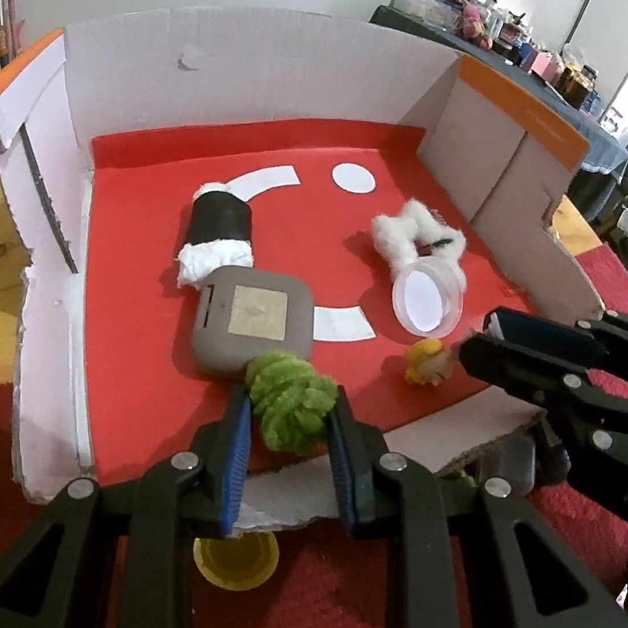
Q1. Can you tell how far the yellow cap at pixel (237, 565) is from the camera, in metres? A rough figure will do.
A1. Maybe 0.10m.

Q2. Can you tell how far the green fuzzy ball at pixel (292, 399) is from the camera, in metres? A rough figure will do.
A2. Maybe 0.11m.

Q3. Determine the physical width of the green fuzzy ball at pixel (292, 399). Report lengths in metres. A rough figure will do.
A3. Just about 0.03m.

